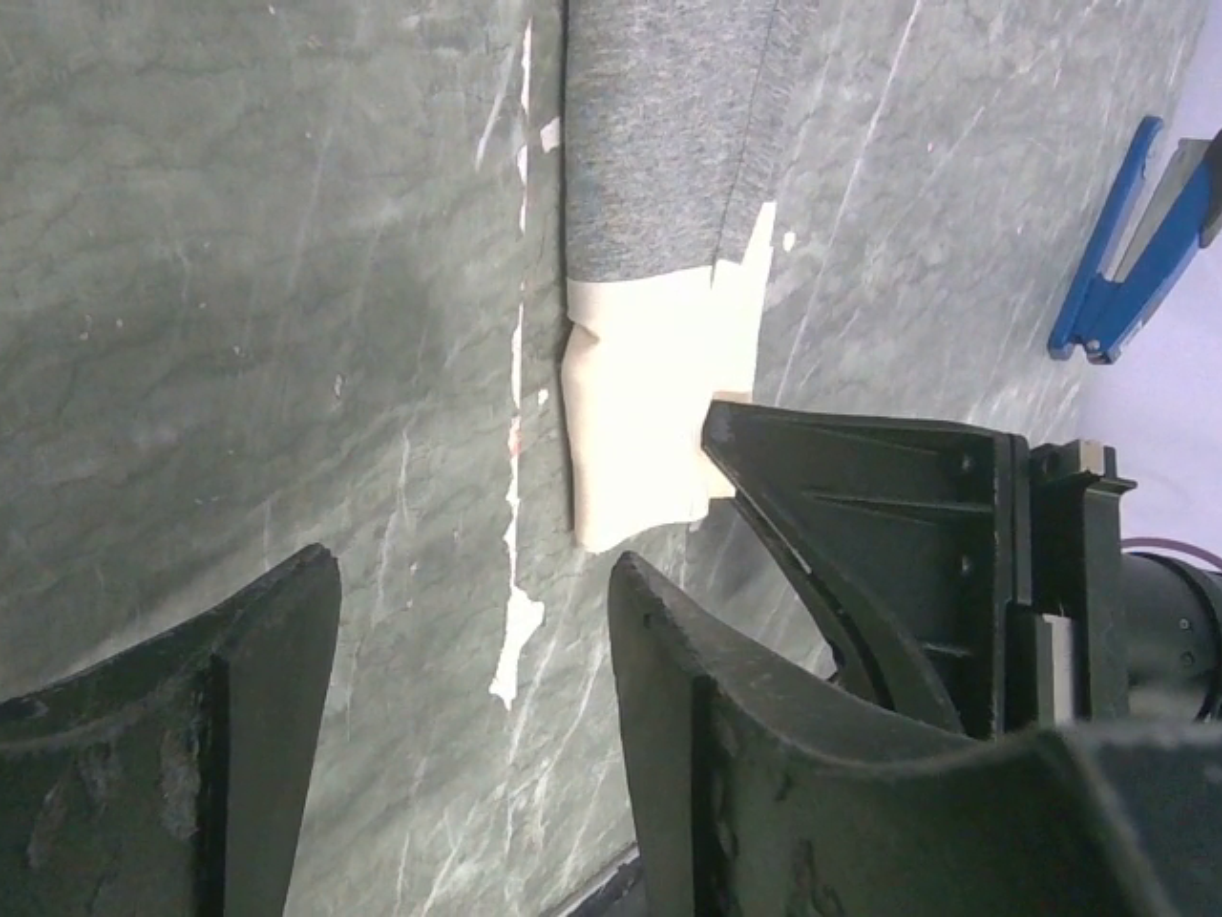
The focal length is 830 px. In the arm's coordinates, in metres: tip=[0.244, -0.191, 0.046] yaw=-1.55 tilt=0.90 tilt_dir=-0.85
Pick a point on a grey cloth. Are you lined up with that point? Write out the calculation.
Grey cloth: at (682, 62)
Where the gripper would land if lowered straight down: (353, 500)
Error right in the picture ≈ 0.080 m
Error up in the picture ≈ 0.088 m
Picture right, in the arm's axes = (cos(yaw), sin(yaw)) = (cos(-1.55), sin(-1.55)) = (0.021, -1.000)
Picture up, in the arm's axes = (-sin(yaw), cos(yaw)) = (1.000, 0.021)
Move = error right × picture right + error up × picture up = 0.080 × (0.021, -1.000) + 0.088 × (1.000, 0.021) = (0.090, -0.078) m
New position = tip + move = (0.244, -0.191) + (0.090, -0.078) = (0.334, -0.269) m
Length of the move = √(0.090² + (-0.078)²) = 0.119 m
Lined up (within 0.02 m)? 0.119 ≥ 0.02, so no
